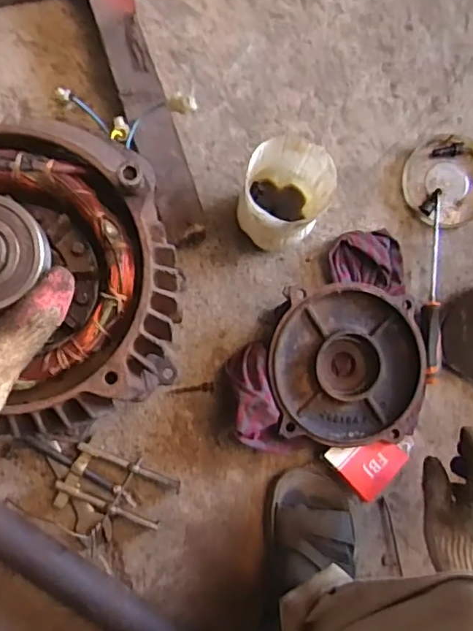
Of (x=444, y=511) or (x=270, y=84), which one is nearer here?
(x=444, y=511)

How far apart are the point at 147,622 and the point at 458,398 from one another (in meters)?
0.46

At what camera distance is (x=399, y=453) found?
0.64 meters

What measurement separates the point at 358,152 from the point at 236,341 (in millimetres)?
290

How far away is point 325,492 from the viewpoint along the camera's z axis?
0.64 m

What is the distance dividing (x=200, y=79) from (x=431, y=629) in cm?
65.6

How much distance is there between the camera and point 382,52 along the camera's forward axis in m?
0.75

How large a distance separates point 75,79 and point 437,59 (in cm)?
46.2

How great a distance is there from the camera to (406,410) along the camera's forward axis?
649 mm

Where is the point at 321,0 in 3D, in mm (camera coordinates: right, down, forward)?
(109, -400, 755)

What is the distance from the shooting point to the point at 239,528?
0.64m

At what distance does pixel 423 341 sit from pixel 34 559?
20.06 inches

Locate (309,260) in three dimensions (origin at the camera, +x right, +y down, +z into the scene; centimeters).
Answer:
(9.1, -6.6, 70.0)

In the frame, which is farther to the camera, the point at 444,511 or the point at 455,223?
the point at 455,223

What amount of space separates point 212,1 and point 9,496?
66.3 cm

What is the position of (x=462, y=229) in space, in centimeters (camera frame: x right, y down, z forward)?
(29.1, -10.7, 72.9)

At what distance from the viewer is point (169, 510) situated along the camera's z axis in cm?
63.5

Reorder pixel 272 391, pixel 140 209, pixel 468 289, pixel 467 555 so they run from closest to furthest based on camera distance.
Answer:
pixel 140 209
pixel 467 555
pixel 272 391
pixel 468 289

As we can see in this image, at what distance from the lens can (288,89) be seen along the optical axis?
0.73 metres

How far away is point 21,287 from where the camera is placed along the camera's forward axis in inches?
12.65

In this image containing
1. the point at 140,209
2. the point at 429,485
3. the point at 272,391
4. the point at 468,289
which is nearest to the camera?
the point at 140,209

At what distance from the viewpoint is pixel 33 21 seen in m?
0.71
